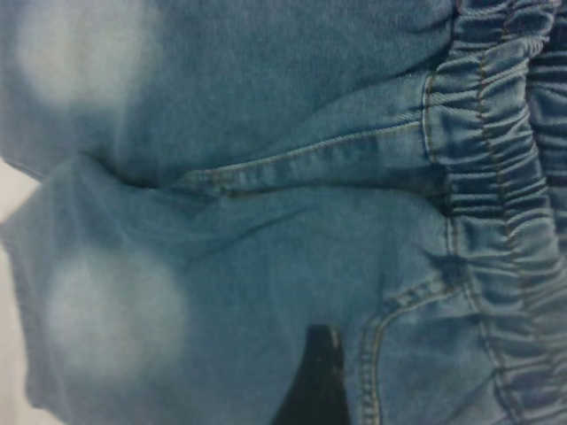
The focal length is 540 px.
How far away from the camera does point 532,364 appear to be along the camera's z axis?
9.14 inches

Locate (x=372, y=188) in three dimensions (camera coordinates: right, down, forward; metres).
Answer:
(0.047, -0.015, 0.269)

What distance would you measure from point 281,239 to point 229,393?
0.119 m

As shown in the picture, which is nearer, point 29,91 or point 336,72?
point 336,72

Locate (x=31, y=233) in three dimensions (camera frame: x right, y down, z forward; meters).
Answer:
(-0.218, 0.014, 0.481)

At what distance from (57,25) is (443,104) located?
13.13 inches

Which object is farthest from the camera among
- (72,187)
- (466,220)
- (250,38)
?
(72,187)

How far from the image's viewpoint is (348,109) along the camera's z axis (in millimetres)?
276

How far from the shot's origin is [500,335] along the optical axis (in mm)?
239

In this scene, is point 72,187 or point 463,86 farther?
point 72,187

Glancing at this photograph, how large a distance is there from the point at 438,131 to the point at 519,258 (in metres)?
0.066

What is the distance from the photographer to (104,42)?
404mm

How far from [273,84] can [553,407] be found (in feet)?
0.702

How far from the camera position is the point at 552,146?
0.746 ft

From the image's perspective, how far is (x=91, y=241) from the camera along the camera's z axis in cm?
41.3

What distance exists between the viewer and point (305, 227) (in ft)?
0.963

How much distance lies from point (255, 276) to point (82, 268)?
6.53 inches

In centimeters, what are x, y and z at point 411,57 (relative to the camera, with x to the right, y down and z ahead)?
(6.3, -7.6, 25.9)

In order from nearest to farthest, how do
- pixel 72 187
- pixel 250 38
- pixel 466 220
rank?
pixel 466 220 < pixel 250 38 < pixel 72 187

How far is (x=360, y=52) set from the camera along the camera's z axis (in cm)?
27.6

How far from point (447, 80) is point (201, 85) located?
16.4 centimetres

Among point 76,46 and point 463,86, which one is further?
point 76,46

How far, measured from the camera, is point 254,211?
317mm
